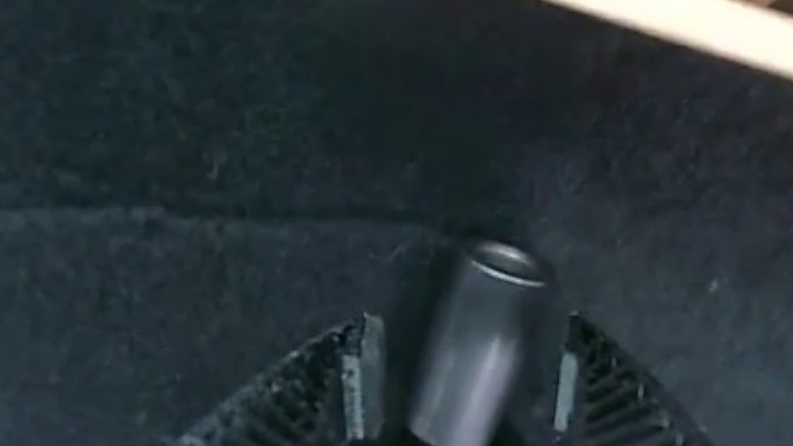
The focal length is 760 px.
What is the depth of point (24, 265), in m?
0.17
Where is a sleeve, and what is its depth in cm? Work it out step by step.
Location: (477, 318)
Edge pixels: (427, 330), (522, 365)
Apparent size = sqrt((522 - 427)^2 + (365 - 330)^2) = 101 px
Actual size ≈ 1.8 cm
Distance from the camera = focal length * actual size / apparent size = 760 * 1.8 / 101 = 13.5 cm
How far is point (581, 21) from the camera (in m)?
0.13
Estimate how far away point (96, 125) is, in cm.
15.5
